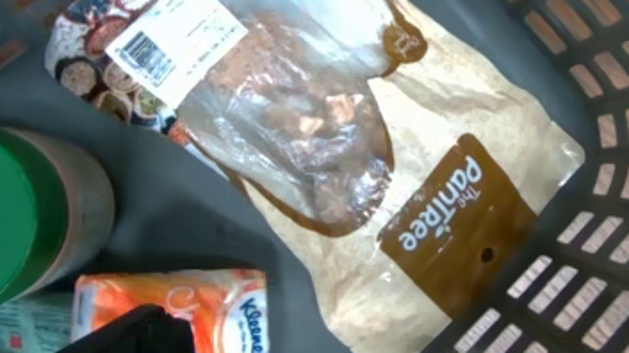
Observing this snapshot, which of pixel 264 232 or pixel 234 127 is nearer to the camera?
pixel 234 127

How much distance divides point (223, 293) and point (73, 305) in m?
0.06

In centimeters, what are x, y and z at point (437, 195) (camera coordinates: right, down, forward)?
(5.7, 0.9, 26.4)

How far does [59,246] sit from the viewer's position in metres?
0.23

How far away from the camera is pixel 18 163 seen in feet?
0.69

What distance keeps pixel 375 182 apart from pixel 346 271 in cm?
4.4

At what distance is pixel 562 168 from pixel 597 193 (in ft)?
0.08

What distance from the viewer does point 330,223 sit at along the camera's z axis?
26.8 centimetres

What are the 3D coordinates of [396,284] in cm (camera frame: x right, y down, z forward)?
(3.9, 5.0, 27.1)

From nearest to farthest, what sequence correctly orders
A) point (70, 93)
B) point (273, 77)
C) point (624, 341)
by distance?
1. point (624, 341)
2. point (273, 77)
3. point (70, 93)

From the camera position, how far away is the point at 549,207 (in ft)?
0.95

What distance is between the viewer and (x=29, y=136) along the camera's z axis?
23.9cm

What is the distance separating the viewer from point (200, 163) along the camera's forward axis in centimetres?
29.4

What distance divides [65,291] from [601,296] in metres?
0.23

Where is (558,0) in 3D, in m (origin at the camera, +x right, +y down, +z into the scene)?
(0.111, -0.080, 0.246)

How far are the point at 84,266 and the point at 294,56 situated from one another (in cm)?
13.6

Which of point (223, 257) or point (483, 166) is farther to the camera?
point (223, 257)

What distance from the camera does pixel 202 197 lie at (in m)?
0.29

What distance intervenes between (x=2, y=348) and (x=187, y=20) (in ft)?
0.52

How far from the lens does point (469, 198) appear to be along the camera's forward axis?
0.27m

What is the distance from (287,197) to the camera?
0.28 metres

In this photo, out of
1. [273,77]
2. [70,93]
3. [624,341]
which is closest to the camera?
[624,341]

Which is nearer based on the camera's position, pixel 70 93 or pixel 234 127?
pixel 234 127
